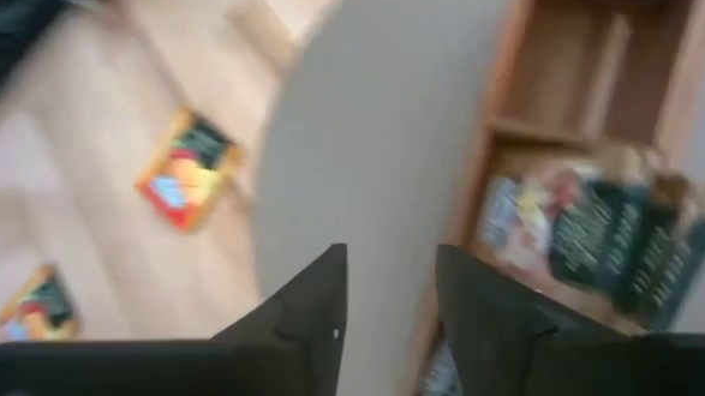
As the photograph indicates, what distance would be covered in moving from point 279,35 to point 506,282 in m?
0.246

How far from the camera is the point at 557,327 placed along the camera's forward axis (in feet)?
0.203

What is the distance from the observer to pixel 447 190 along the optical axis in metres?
0.224

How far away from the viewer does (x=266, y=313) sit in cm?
6.6

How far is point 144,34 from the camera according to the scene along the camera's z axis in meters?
0.315

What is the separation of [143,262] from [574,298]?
28.6 cm

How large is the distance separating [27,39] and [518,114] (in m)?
0.417

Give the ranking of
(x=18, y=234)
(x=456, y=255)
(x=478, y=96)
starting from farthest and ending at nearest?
(x=18, y=234)
(x=478, y=96)
(x=456, y=255)

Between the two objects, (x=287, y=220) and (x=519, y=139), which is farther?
(x=287, y=220)

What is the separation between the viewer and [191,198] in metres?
0.282

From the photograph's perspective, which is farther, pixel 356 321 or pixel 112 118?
pixel 112 118

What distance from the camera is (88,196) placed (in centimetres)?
32.2

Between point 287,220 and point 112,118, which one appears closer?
point 287,220

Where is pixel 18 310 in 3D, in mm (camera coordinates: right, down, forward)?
(-285, 96, 334)

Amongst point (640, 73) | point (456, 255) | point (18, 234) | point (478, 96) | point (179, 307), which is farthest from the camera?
point (18, 234)

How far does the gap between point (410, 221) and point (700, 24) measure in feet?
0.505

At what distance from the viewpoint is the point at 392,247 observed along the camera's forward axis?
0.233m

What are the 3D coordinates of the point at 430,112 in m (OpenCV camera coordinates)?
(0.046, -0.051, 0.230)

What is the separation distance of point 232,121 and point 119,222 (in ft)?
0.413

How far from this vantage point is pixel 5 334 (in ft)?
1.117

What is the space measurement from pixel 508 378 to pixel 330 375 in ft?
0.111

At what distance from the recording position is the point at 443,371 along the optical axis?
0.583 feet

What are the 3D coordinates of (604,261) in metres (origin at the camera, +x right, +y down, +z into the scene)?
(0.093, 0.023, 0.141)
